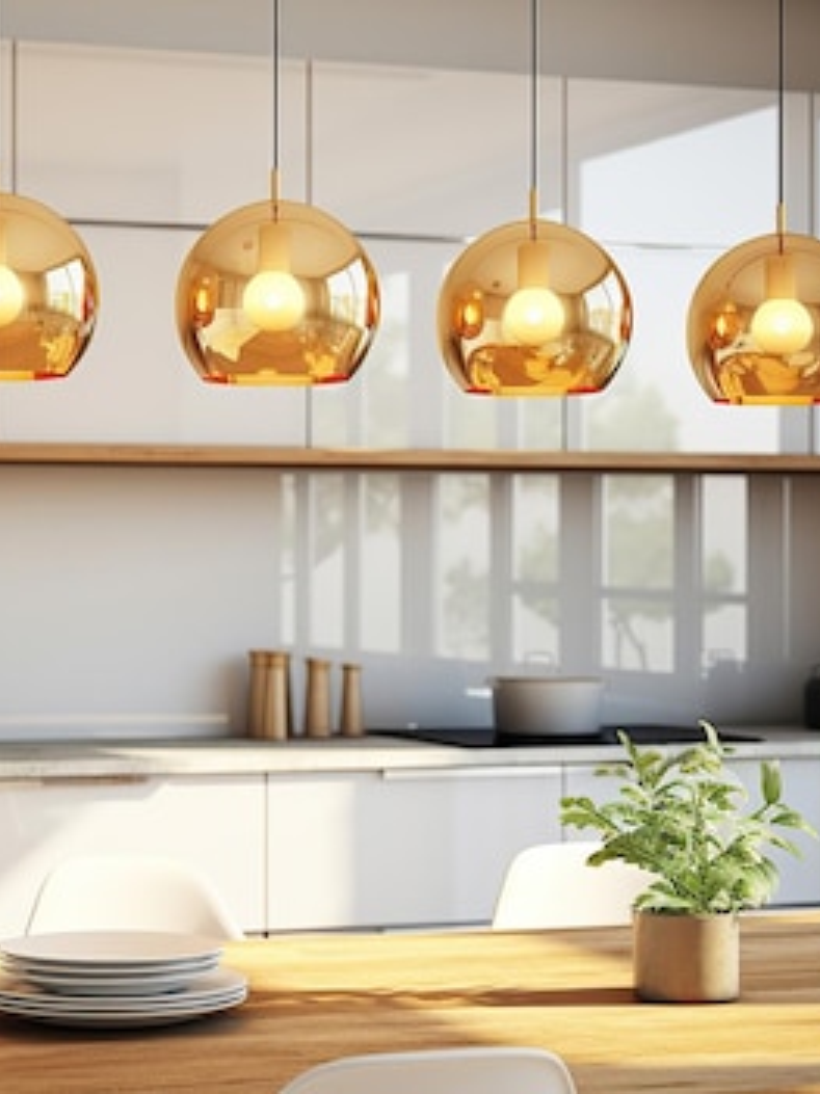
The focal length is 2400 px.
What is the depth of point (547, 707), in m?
5.24
